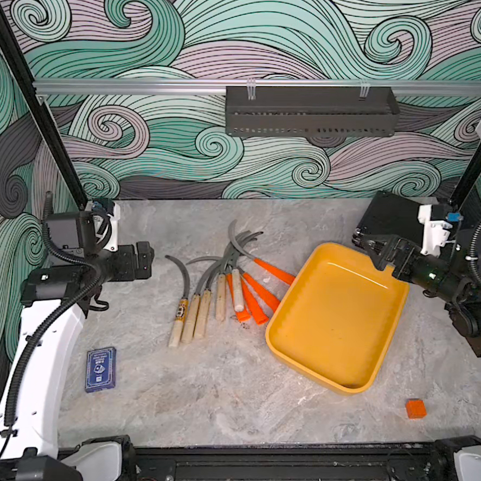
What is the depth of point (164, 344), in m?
0.931
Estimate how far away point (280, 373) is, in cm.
89.2
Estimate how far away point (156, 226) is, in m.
1.181
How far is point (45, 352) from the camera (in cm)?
45.4
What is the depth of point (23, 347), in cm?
45.8
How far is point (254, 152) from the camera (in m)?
1.149
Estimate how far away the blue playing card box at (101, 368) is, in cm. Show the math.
Edge pixels: (101, 347), (101, 390)
Real span: about 9.5 cm
Span in pixels = 390 - 347 = 43 px
Focal length: about 390 px
Depth = focal length * real span / span in pixels = 390 * 9.5 / 43 = 86.2 cm
